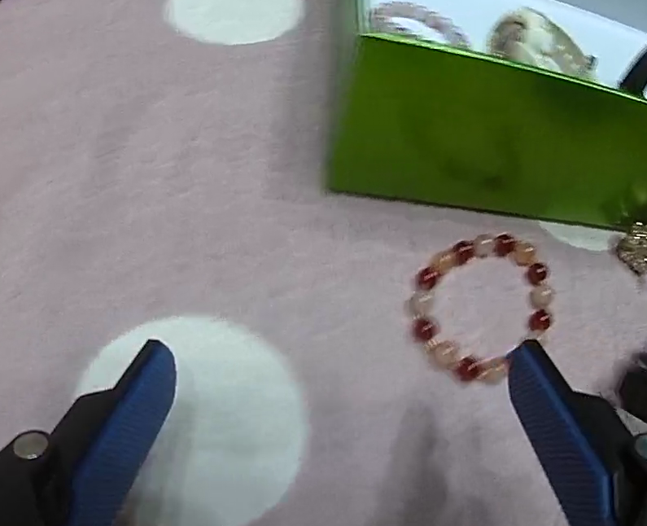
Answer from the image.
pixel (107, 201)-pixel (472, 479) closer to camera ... pixel (472, 479)
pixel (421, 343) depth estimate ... 16 cm
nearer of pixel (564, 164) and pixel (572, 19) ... pixel (564, 164)
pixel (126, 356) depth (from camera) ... 15 cm
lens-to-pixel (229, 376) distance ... 15 cm
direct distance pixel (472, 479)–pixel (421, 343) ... 5 cm
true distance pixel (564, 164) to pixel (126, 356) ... 16 cm
